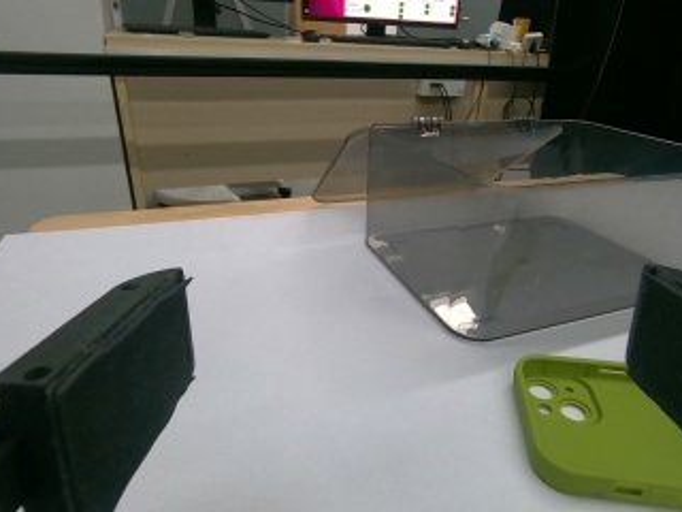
- the spot at pixel (x=11, y=167) rearward offset from the spot at pixel (x=293, y=449): 104.2 centimeters
- dist the spot at pixel (x=331, y=323) to the spot at pixel (x=335, y=329): 0.7 centimeters
- farther from camera (the spot at pixel (x=248, y=173) vs the spot at pixel (x=548, y=419)): The spot at pixel (x=248, y=173)
- the spot at pixel (x=331, y=323) range from camera: 28.8 centimeters
- the spot at pixel (x=320, y=449) camera range: 20.2 centimeters
- real distance the spot at pixel (x=548, y=419) to the spot at pixel (x=293, y=449): 12.2 centimeters
- Euclidean distance the spot at pixel (x=248, y=173) to the spot at pixel (x=11, y=167): 62.5 centimeters
- range to the spot at pixel (x=335, y=329): 28.2 centimeters
